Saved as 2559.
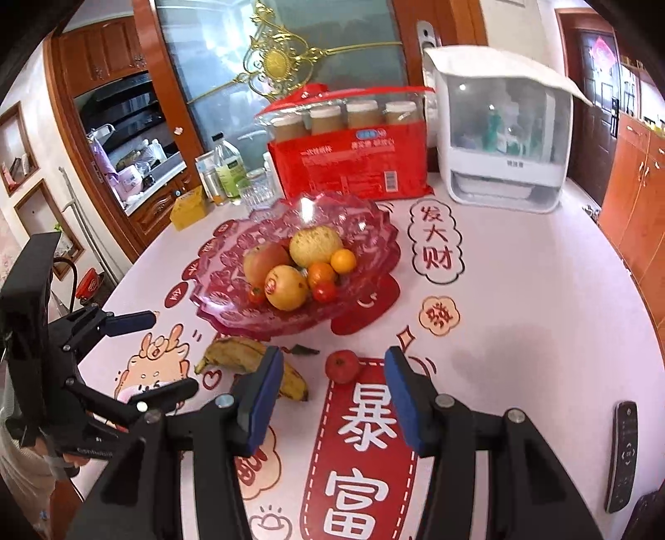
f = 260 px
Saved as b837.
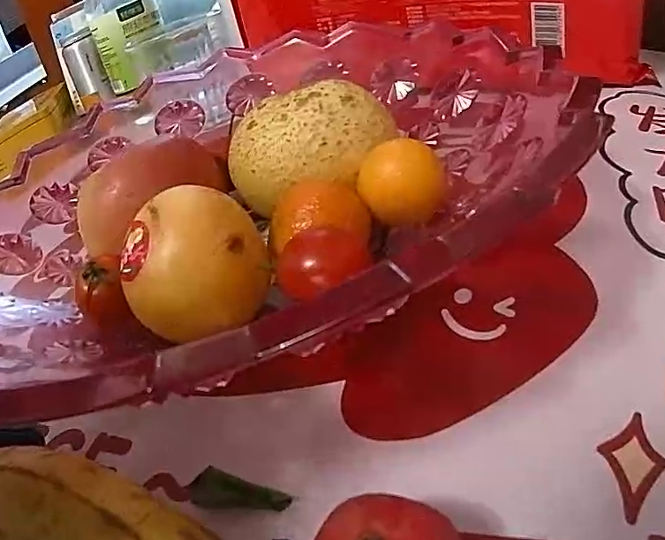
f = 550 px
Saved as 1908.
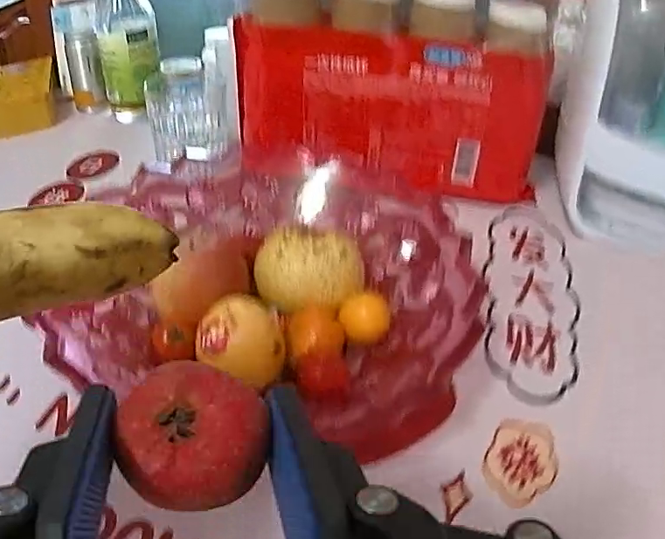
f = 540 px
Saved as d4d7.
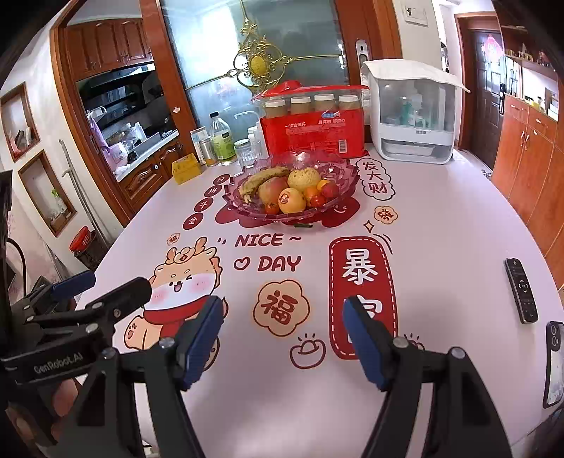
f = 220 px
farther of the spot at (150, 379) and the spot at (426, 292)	the spot at (426, 292)
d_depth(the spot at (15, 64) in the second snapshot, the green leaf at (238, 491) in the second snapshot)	127.3 centimeters
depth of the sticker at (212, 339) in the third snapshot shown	29.0 centimeters
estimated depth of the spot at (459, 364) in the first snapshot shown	23.4 centimeters
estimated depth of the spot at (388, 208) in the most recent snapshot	40.1 centimeters
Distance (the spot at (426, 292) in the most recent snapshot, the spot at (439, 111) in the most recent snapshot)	50.2 centimeters
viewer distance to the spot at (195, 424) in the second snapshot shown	17.3 centimeters
